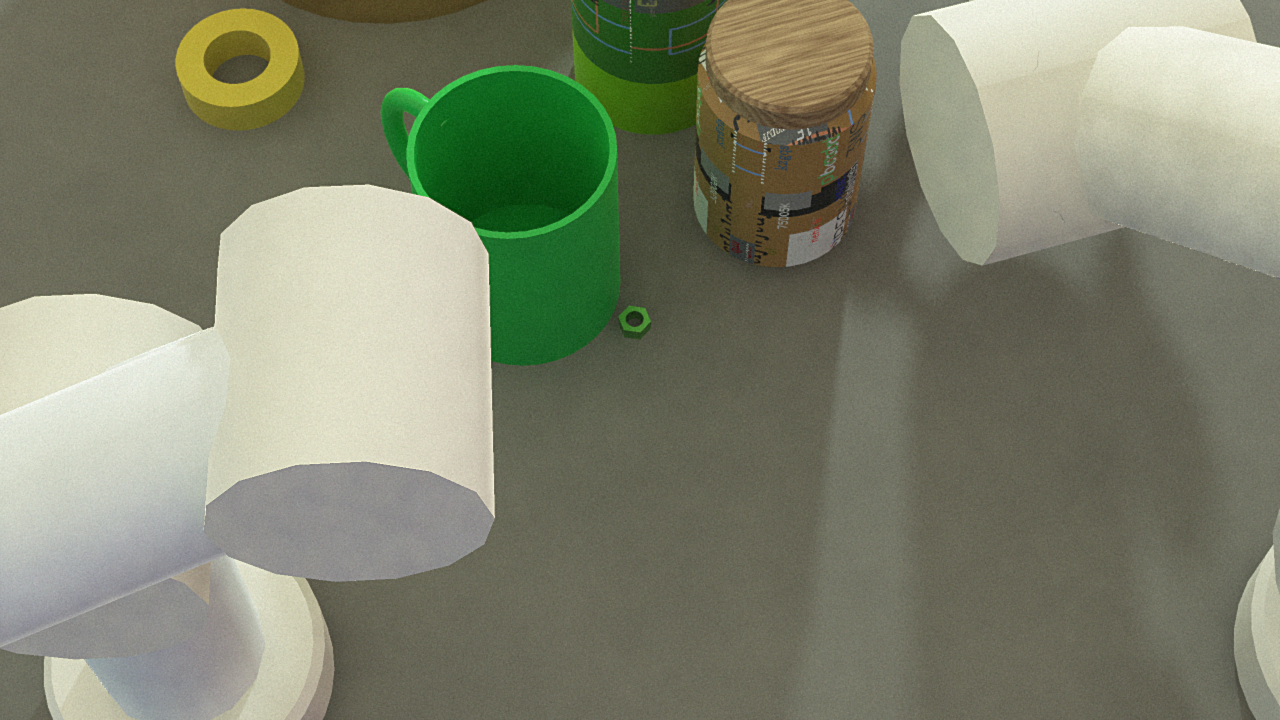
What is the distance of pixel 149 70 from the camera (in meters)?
0.964

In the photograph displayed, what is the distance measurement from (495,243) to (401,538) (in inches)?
9.01

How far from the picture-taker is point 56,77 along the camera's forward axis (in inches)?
37.88

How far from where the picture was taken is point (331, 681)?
804 mm

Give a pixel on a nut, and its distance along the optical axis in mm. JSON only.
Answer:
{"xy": [634, 314], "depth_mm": 892}

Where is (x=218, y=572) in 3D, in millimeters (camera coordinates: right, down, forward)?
(-149, 75, 702)

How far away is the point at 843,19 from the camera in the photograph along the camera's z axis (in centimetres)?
82.4

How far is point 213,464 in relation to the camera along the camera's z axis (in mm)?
566

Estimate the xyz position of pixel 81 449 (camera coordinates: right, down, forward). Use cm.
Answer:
(-16.1, 2.6, 57.2)

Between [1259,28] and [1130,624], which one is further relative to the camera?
[1259,28]

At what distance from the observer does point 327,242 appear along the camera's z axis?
0.578 metres

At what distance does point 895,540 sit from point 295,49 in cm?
36.9

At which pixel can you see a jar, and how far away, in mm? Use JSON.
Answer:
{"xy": [782, 127], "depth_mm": 812}

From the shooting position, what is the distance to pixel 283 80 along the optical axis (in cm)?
93.7

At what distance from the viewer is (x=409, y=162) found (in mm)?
810

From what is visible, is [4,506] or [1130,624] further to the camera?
[1130,624]

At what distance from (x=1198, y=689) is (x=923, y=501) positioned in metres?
0.136

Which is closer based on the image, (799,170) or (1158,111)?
(1158,111)

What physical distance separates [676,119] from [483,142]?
0.359 ft
